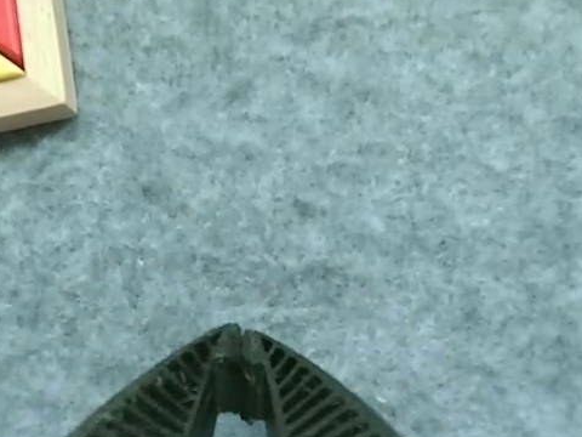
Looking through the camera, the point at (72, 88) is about 14.7 centimeters away.
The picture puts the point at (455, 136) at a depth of 14.3 centimeters.
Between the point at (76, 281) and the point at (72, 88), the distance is 5.2 centimeters.
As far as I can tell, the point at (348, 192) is 14.1 centimeters from the camera.
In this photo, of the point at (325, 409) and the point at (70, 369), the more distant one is the point at (70, 369).
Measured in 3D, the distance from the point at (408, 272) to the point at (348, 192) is 2.5 centimeters.
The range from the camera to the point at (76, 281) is 13.9 centimeters.
